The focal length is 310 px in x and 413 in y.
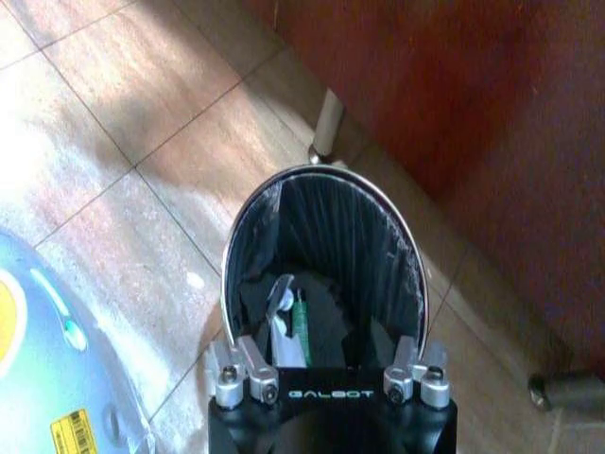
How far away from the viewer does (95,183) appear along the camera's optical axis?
2.074ft

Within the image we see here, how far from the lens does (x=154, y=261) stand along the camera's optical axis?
0.603 m

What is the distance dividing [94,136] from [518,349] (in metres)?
0.976

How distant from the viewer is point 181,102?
74.0 centimetres

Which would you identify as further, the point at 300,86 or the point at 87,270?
the point at 300,86

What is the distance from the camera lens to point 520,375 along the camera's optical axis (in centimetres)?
63.7

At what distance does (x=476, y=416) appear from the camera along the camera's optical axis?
23.33 inches

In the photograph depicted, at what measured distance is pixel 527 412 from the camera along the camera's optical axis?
61.3 cm

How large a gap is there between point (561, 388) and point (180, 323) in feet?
2.389

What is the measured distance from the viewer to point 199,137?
0.718 m

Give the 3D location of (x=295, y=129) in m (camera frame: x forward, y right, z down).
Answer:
(0.777, -0.024, -0.196)

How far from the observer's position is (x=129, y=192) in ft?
2.101

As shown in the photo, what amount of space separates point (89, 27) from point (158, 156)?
335 millimetres

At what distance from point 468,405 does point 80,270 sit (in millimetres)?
762

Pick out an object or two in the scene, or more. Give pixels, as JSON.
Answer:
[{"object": "trash", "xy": [300, 329]}, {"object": "bin", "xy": [248, 230]}]

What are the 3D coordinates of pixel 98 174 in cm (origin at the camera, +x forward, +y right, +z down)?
(64.0, -43.0, -9.1)

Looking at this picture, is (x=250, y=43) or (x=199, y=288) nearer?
(x=199, y=288)
